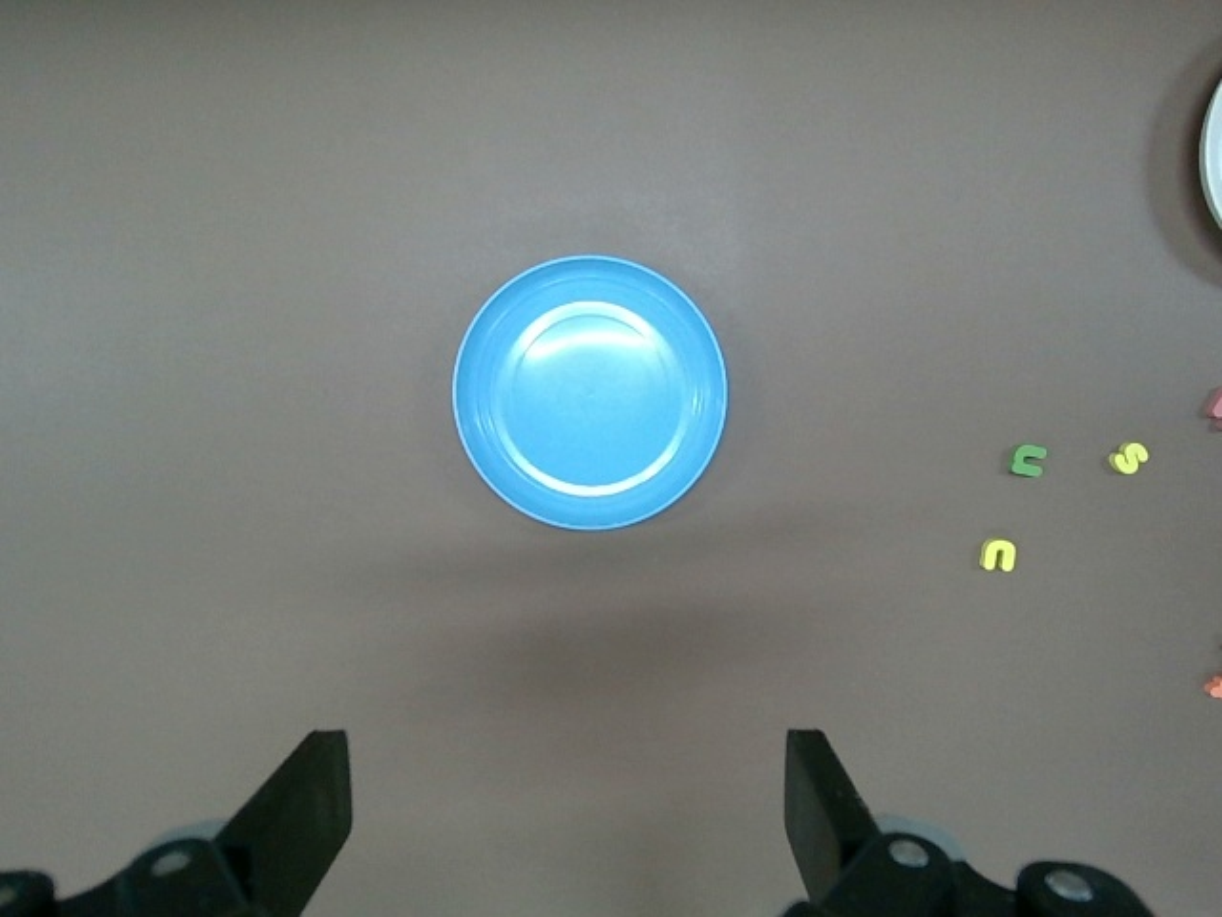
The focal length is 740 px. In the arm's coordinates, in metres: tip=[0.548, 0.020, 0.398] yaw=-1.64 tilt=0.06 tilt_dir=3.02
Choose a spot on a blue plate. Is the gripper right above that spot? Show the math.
Blue plate: at (592, 367)
Spot straight below the gripper: (604, 473)
Offset right in the image ≈ -0.008 m
Offset up in the image ≈ 0.080 m
Image right, in the arm's axes = (cos(yaw), sin(yaw)) = (cos(-1.64), sin(-1.64)) = (-0.069, -0.998)
Image up, in the arm's axes = (-sin(yaw), cos(yaw)) = (0.998, -0.069)
Move = offset right × image right + offset up × image up = -0.008 × (-0.069, -0.998) + 0.080 × (0.998, -0.069) = (0.080, 0.002) m
New position = tip + move = (0.548, 0.020) + (0.080, 0.002) = (0.628, 0.022) m
Distance to move = √(0.080² + 0.002²) = 0.080 m
Lined up (within 0.02 m)? 0.080 ≥ 0.02, so no
